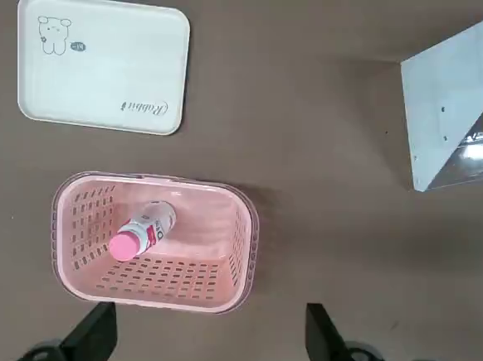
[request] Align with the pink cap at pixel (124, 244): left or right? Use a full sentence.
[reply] In the photo, the pink cap at pixel (124, 244) is found to the left of the gripper.
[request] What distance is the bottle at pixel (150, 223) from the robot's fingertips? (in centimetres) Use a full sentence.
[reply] The Euclidean distance from the gripper fingertips to the bottle at pixel (150, 223) is 35.7 cm.
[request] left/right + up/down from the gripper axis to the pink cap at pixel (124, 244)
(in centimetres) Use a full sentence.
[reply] To center the pink cap at pixel (124, 244) on the tool axis, the gripper moves 13.8 cm left and 4.0 cm down.
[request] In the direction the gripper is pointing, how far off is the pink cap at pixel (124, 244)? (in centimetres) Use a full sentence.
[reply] Along the gripper's pointing direction, the pink cap at pixel (124, 244) lies ahead of the fingertips by 27.1 cm.
